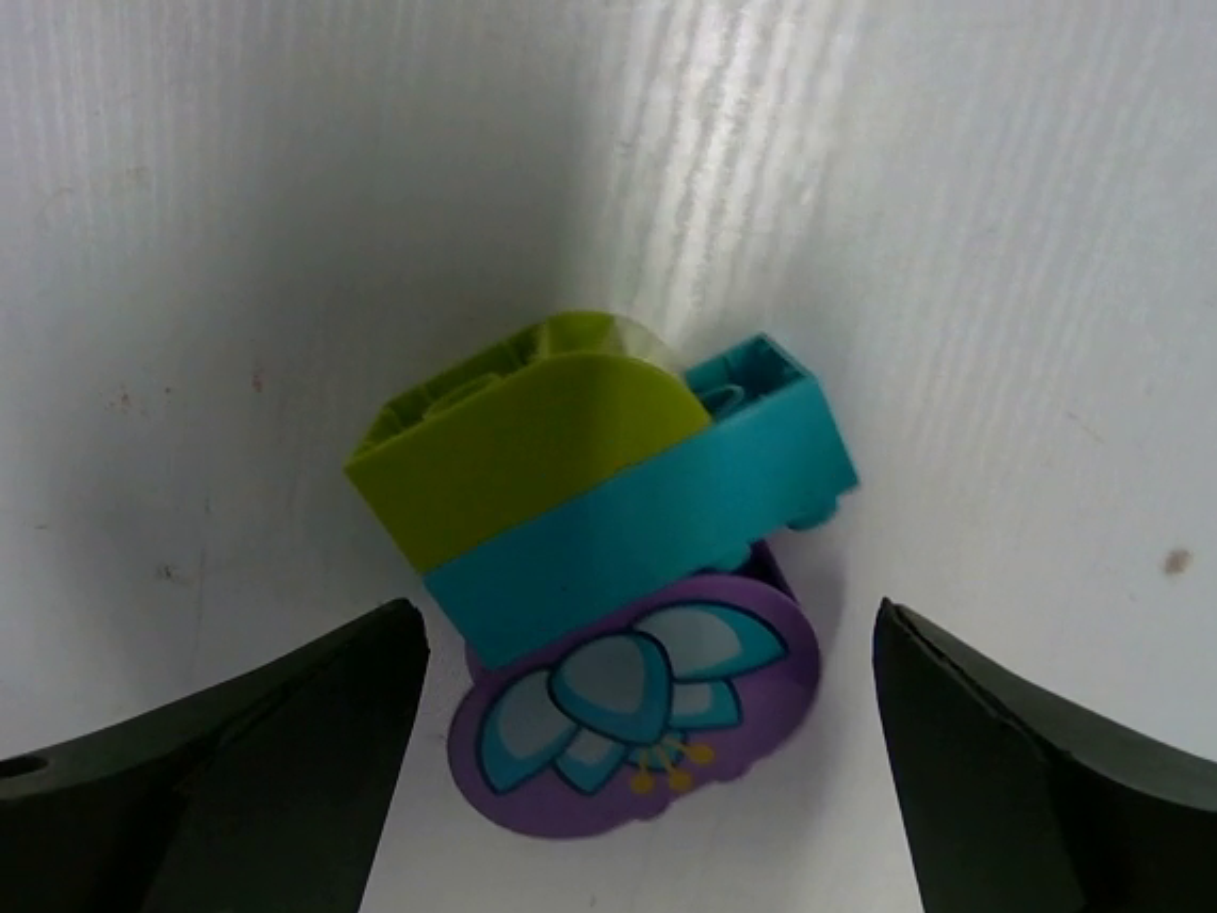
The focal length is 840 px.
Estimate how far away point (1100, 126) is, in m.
0.138
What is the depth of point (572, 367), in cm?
11.1
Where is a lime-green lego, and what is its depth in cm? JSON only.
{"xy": [565, 404], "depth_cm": 11.2}
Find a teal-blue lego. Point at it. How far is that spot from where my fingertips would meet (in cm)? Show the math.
Where the fingertips would meet: at (647, 617), depth ≈ 14.9 cm
Teal-blue lego: at (770, 468), depth ≈ 12.0 cm
Forward = object depth − fingertip depth = 12.0 − 14.9 = -2.9 cm
Right of the fingertips ≈ 1.9 cm
Down from the fingertips ≈ -2.5 cm
Straight-line distance = √(forward² + right² + down²) = √((-2.9)² + 1.9² + (-2.5)²) = 4.3 cm
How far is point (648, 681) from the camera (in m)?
0.133
